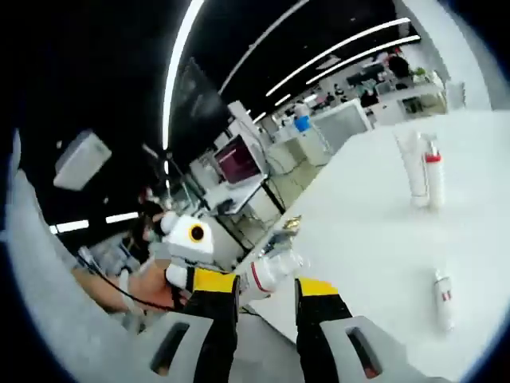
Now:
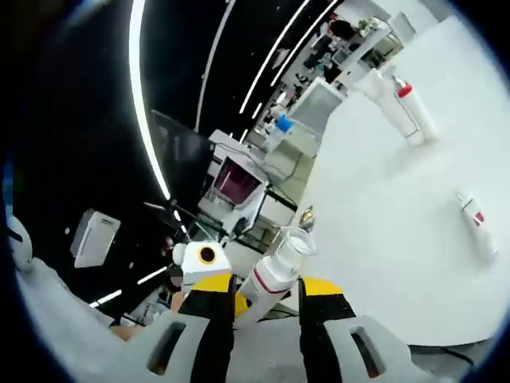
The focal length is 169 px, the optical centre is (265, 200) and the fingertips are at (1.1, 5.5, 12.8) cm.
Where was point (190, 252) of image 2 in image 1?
[181, 226]
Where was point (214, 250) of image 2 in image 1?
[204, 231]
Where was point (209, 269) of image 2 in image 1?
[195, 247]
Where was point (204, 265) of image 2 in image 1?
[192, 242]
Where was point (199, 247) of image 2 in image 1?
[192, 224]
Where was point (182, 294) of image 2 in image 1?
[161, 263]
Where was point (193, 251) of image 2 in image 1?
[185, 226]
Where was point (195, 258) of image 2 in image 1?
[185, 234]
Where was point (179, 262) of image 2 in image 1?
[167, 229]
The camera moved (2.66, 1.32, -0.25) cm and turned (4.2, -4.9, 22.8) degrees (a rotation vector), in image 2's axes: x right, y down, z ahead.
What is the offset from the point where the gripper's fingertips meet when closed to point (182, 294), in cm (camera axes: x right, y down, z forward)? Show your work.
In image 1: (161, 263)
Lens distortion: too large to triangulate
Estimated depth ~ 19.2 cm
Right of the camera ~ -11.9 cm
Down from the camera ~ 13.5 cm
Offset = (right, down, depth) - fingertips = (-11.9, 13.5, 19.2) - (1.1, 5.5, 12.8) = (-13.0, 8.0, 6.4) cm
Between the fingers? no
